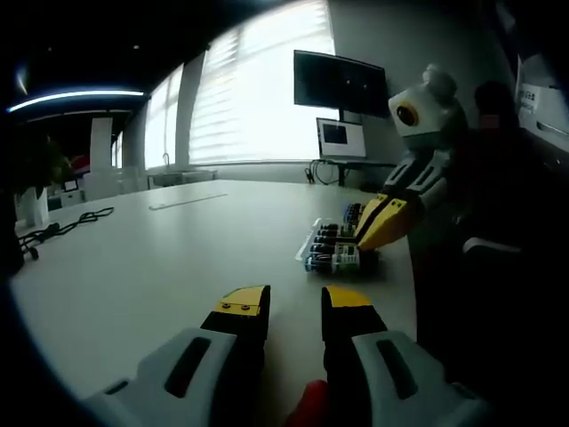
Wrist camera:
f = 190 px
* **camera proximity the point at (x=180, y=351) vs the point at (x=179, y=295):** the point at (x=180, y=351)
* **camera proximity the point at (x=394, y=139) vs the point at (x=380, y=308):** the point at (x=380, y=308)
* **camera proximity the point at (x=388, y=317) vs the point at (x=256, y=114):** the point at (x=388, y=317)
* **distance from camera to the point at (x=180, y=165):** 251.9 cm
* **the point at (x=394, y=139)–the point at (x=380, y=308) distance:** 127.1 cm
